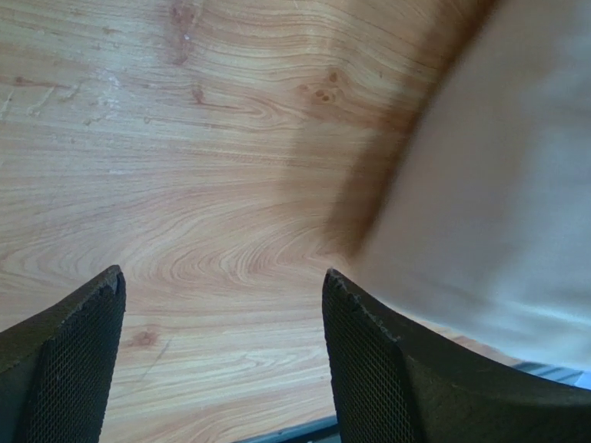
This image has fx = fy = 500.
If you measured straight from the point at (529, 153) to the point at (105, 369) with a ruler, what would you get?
249 millimeters
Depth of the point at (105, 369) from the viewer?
118 millimeters
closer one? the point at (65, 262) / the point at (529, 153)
the point at (65, 262)
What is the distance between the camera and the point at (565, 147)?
278 millimeters
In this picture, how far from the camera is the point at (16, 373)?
69 millimeters
